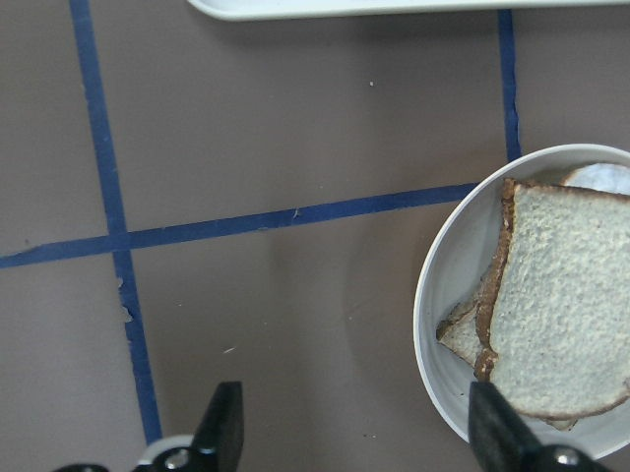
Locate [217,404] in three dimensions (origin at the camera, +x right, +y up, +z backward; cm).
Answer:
(-3.0, -4.9, -13.5)

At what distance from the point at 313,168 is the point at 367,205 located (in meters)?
0.04

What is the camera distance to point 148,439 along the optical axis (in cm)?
27.2

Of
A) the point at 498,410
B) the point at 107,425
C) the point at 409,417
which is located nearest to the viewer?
the point at 498,410

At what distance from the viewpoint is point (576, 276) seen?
0.25 metres

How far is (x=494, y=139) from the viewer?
0.923 feet

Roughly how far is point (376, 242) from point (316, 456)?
0.14 metres

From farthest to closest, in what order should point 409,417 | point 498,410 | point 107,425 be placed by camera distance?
point 409,417 → point 107,425 → point 498,410

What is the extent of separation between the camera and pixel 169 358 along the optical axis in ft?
0.88

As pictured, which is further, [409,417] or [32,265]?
[409,417]

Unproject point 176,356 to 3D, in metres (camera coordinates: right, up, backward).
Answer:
(-0.083, -0.070, -0.268)

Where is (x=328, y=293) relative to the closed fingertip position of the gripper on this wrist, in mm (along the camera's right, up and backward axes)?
(-6, 24, -117)

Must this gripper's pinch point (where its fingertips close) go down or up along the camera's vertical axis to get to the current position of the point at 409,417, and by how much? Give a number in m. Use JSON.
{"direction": "down", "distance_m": 0.059}

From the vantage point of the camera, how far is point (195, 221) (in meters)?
0.26

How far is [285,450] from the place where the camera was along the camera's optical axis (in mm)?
286

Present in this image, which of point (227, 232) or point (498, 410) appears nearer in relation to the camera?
point (498, 410)

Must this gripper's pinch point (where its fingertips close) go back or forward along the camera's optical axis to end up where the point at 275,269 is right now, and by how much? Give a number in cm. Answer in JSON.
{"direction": "forward", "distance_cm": 11.1}

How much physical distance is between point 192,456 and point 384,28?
0.24m

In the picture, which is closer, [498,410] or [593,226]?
[498,410]

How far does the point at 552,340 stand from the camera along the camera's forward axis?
0.26 meters

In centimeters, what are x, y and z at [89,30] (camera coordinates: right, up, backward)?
(-12.1, 11.0, -24.1)

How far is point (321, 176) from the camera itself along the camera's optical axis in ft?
0.88

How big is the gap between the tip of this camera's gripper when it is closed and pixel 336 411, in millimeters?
138

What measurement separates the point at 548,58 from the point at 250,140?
0.623 feet

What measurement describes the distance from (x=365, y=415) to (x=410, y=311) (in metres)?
0.07

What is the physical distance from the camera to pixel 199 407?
274 millimetres

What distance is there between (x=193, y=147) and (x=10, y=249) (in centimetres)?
11.4
